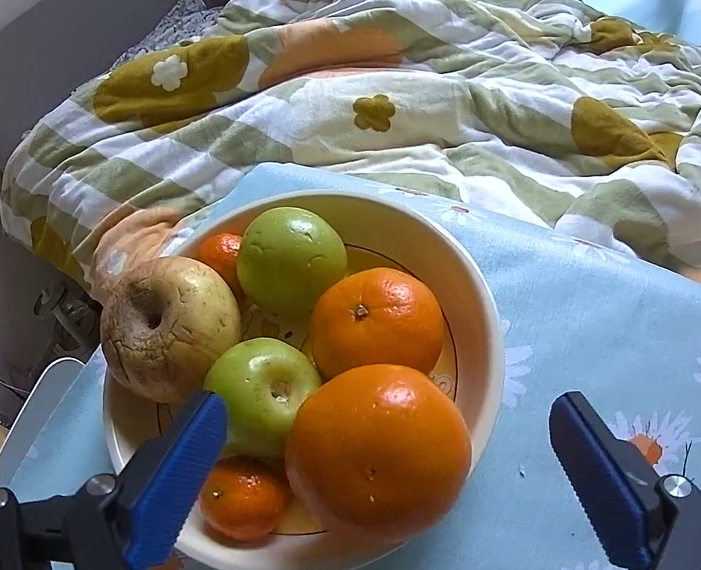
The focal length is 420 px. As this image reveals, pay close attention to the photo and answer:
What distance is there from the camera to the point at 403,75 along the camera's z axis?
611 millimetres

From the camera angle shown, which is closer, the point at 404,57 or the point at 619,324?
the point at 619,324

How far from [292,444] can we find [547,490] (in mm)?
115

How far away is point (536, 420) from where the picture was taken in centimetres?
17.5

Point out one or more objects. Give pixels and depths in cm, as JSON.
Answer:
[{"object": "flowered quilt", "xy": [453, 102], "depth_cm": 56.8}, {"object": "cream bowl", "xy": [487, 335], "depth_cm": 16.8}, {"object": "big orange", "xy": [377, 448], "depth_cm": 11.1}, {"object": "wrinkled brown apple", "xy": [168, 339], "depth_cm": 16.9}]

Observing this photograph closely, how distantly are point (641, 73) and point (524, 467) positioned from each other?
2.755 ft

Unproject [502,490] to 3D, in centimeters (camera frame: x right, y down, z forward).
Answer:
(6.5, 9.1, 16.1)

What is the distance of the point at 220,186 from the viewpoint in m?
0.635

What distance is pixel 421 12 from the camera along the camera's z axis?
0.650 meters

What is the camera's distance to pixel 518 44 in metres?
0.647

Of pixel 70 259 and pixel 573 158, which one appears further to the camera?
pixel 70 259

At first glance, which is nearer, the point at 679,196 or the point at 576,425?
the point at 576,425

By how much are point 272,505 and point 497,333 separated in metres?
0.116

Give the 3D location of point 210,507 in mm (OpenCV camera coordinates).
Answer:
(-58, 89, 147)

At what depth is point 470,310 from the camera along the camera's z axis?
183 millimetres

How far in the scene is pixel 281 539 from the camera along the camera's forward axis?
0.156 m

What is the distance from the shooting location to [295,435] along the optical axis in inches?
5.00

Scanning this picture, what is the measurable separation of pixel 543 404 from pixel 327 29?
72.8 cm
